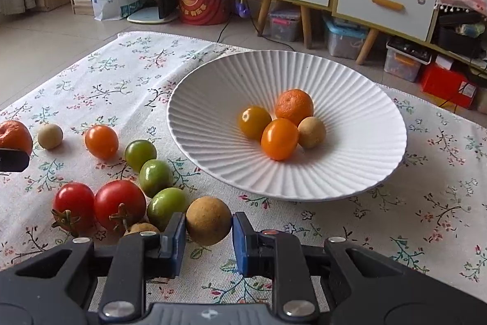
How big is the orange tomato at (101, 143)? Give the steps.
Physical size: about 3.1 cm
Endpoints: (101, 124), (101, 159)
Size in the image = 159 - 124 = 35 px
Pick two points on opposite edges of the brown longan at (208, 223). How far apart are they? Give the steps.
Physical size: about 2.3 cm
Endpoints: (208, 196), (208, 246)
Size in the image = 246 - 196 = 50 px
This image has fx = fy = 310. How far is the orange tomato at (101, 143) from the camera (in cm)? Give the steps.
Depth = focal length * physical size / size in the image = 310 * 3.1 / 35 = 27.5 cm
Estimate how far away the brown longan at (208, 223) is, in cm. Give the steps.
Depth = focal length * physical size / size in the image = 310 * 2.3 / 50 = 14.3 cm
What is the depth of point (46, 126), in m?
0.28
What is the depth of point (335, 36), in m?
1.07
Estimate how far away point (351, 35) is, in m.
1.03
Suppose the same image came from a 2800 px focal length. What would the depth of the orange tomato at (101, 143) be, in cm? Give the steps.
Depth = focal length * physical size / size in the image = 2800 * 3.1 / 35 = 248.0 cm
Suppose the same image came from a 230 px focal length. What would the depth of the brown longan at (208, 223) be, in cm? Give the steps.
Depth = focal length * physical size / size in the image = 230 * 2.3 / 50 = 10.6 cm
